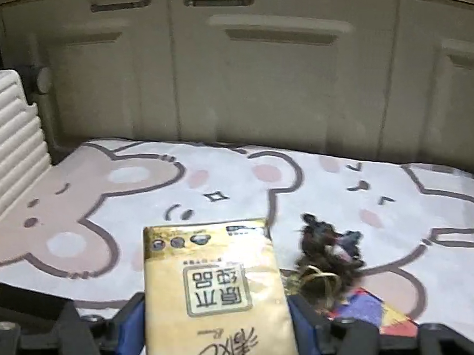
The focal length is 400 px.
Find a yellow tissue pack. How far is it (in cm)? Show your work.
Pixel: (217, 317)
Opposite edges: (145, 318), (288, 307)
Size in pixels = √((288 − 145)² + (318 − 307)²) = 143 px
Real size ≈ 4.5 cm
Depth = focal length × real size / size in pixels = 400 × 4.5 / 143 = 12.6 cm
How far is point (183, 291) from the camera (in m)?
0.128
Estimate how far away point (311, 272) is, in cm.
38.4
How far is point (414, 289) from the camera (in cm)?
41.3
